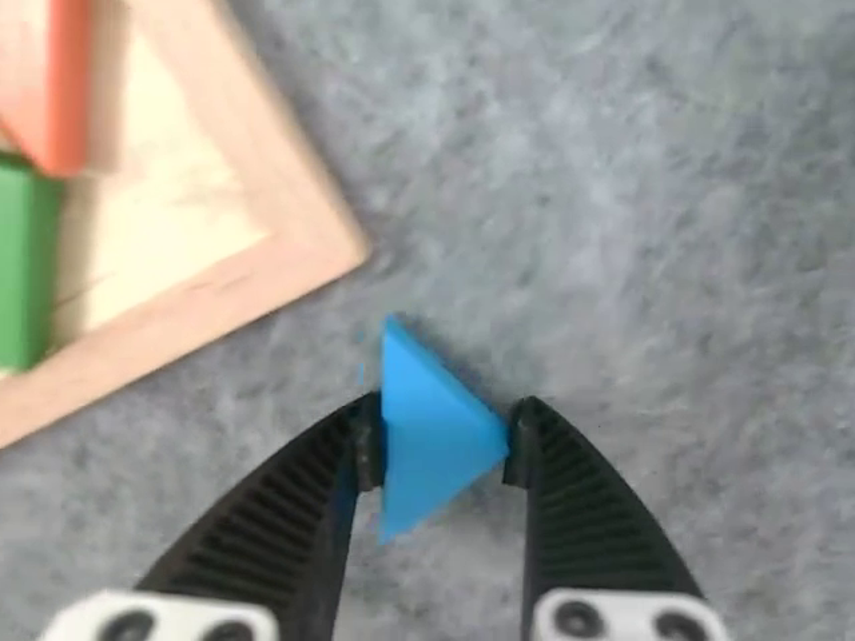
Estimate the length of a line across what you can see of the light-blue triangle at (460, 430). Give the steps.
Physical size ≈ 2.3 cm
Opposite edges: (384, 429), (507, 431)
Size in pixels = √((507 - 384)² + (431 - 429)²) = 123 px
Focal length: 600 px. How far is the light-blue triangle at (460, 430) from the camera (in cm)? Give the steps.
Distance from the camera = focal length · physical size / size in pixels = 600 · 2.3 / 123 = 11.2 cm
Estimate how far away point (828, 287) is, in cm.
11.1
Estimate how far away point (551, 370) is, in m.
0.116
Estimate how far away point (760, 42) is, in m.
0.093
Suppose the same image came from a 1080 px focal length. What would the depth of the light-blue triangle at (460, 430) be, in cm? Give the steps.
Distance from the camera = focal length · physical size / size in pixels = 1080 · 2.3 / 123 = 20.2 cm
